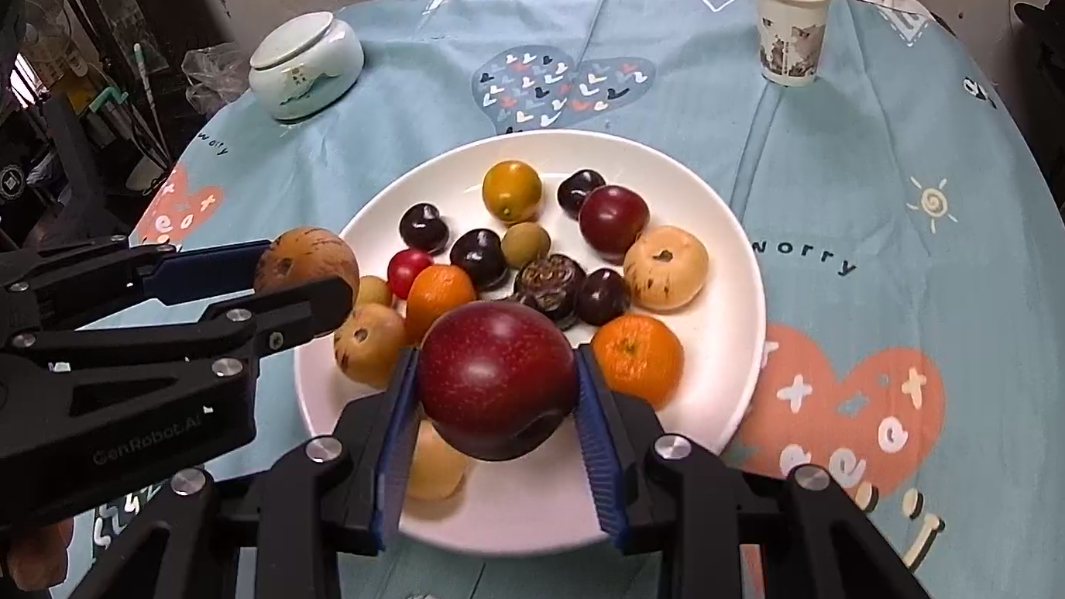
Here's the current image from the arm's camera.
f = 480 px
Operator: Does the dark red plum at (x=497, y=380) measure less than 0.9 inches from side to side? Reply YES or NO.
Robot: NO
